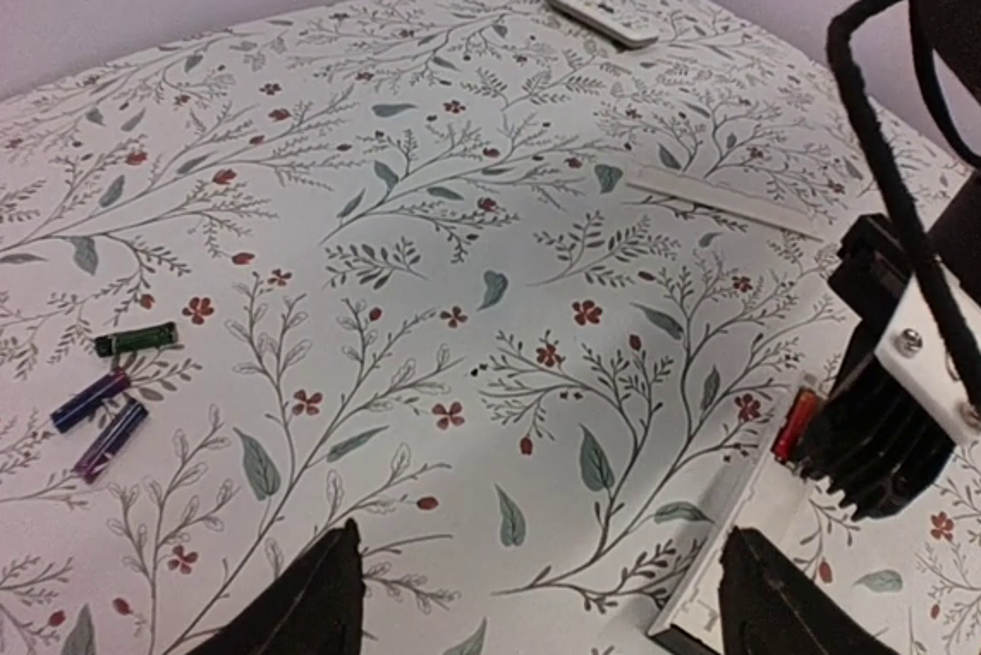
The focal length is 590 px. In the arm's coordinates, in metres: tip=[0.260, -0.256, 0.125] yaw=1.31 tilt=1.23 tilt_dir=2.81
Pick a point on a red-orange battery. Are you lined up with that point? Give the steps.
Red-orange battery: at (780, 444)
Going straight down, the gripper lands at: (475, 646)
Error right in the image ≈ 0.128 m
Error up in the image ≈ 0.081 m
Image right, in the arm's axes = (cos(yaw), sin(yaw)) = (cos(1.31), sin(1.31)) = (0.258, 0.966)
Image up, in the arm's axes = (-sin(yaw), cos(yaw)) = (-0.966, 0.258)
Move = error right * image right + error up * image up = 0.128 * (0.258, 0.966) + 0.081 * (-0.966, 0.258) = (-0.045, 0.145) m
Target = tip + move = (0.260, -0.256) + (-0.045, 0.145) = (0.215, -0.111) m
Distance to move = sqrt((-0.045)^2 + 0.145^2) = 0.152 m
Lined up (within 0.02 m)? 0.152 >= 0.02, so no
